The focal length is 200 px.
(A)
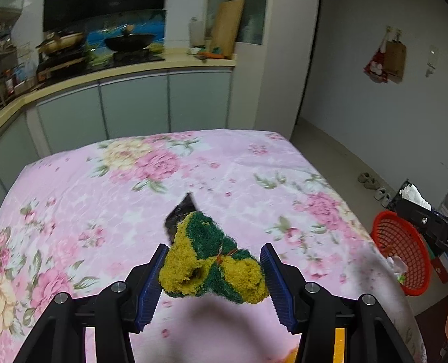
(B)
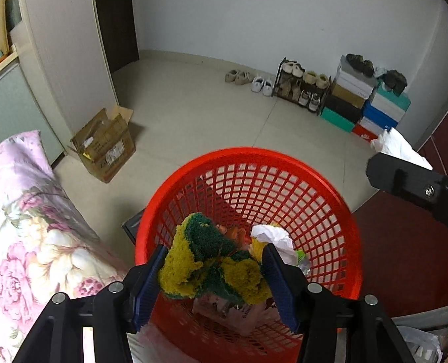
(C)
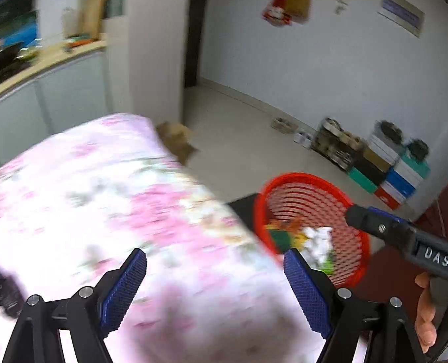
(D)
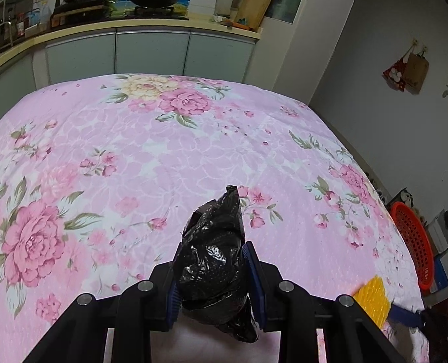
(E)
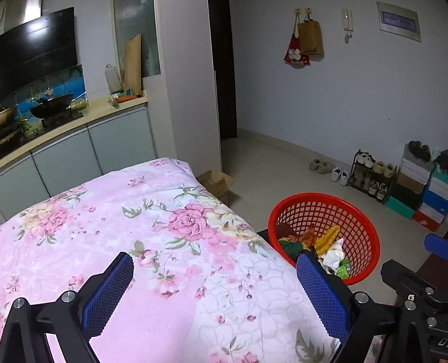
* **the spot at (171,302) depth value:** 19 cm
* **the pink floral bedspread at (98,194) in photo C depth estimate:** 22 cm
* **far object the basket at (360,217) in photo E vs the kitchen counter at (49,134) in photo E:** the kitchen counter
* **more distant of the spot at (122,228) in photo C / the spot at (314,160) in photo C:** the spot at (314,160) in photo C
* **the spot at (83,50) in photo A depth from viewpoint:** 77 cm
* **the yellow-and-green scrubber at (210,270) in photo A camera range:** 9 cm
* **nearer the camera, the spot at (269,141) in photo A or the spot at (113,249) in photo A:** the spot at (113,249) in photo A
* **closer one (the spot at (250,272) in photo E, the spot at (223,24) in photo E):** the spot at (250,272) in photo E
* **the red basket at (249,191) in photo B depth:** 25 cm
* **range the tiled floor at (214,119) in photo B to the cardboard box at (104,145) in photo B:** 69 cm
